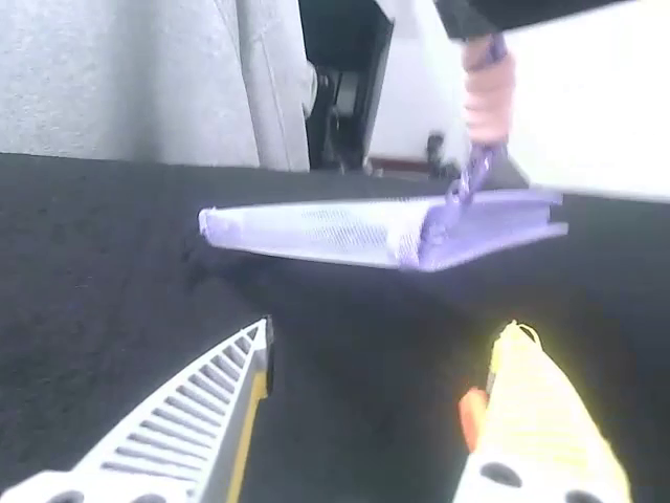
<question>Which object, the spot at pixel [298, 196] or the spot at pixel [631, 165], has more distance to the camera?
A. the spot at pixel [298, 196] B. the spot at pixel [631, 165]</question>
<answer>B. the spot at pixel [631, 165]</answer>
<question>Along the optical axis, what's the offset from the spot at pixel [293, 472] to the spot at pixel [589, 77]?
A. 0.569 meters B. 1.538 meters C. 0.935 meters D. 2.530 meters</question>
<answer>C. 0.935 meters</answer>
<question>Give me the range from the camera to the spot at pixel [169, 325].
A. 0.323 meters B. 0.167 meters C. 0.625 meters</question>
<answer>A. 0.323 meters</answer>
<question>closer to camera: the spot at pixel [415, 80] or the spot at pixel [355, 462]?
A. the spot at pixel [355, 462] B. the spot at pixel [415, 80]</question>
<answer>A. the spot at pixel [355, 462]</answer>
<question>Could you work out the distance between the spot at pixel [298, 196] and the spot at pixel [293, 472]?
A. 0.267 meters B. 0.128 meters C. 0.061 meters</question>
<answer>A. 0.267 meters</answer>
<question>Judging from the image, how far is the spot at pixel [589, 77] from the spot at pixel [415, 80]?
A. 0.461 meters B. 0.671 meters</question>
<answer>B. 0.671 meters</answer>
